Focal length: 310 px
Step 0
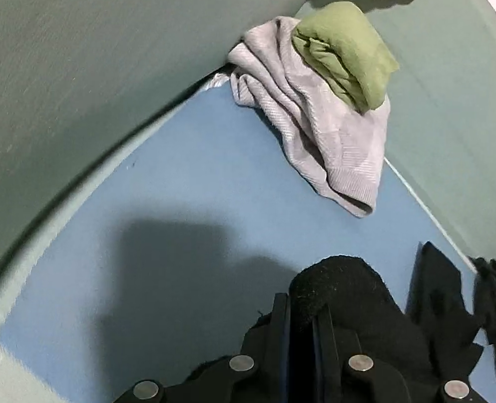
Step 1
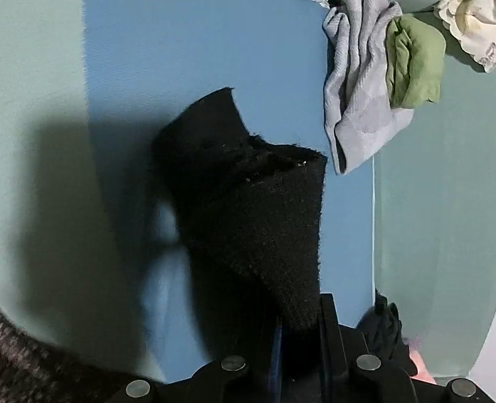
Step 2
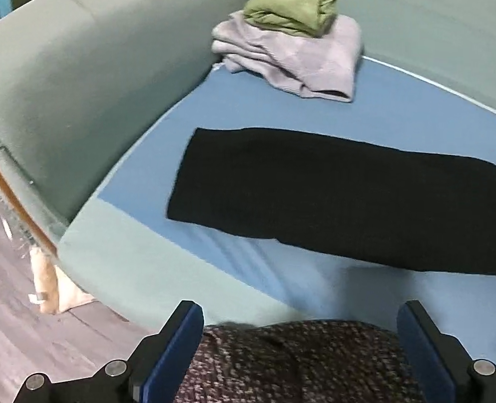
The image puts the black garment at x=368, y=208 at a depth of 0.331 metres.
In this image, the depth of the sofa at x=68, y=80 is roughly 0.300 metres.
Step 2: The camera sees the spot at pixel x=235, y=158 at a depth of 0.391 metres.
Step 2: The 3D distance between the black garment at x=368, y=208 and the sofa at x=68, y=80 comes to 0.384 metres.
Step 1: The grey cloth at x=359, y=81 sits 0.370 metres from the camera.
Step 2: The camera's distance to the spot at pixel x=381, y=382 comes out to 0.197 metres.
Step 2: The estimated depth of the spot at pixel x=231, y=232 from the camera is 0.336 metres.
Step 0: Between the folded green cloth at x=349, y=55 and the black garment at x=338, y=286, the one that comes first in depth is the black garment.
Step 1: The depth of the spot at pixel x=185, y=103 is 0.207 metres.
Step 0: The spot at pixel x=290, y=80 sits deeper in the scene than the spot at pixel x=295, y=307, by 0.228 metres.
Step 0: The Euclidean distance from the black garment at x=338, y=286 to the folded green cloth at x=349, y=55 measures 0.312 metres.
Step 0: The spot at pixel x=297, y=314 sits 0.111 metres from the camera.
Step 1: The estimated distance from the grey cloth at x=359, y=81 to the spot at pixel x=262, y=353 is 0.383 metres.
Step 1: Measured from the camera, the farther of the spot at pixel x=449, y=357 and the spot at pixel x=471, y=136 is the spot at pixel x=449, y=357.
